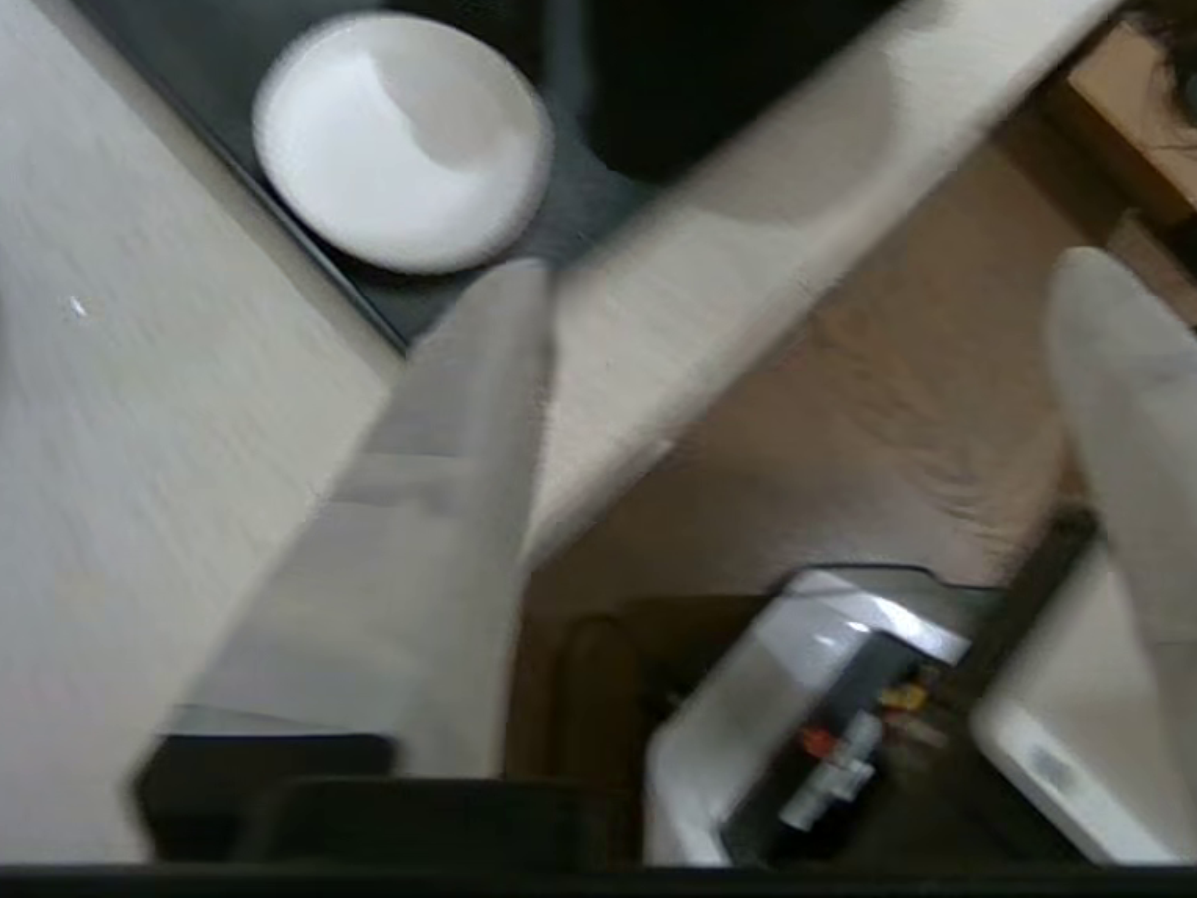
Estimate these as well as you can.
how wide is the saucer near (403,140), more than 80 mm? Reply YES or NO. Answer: YES.
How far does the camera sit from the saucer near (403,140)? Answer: 40.8 cm.
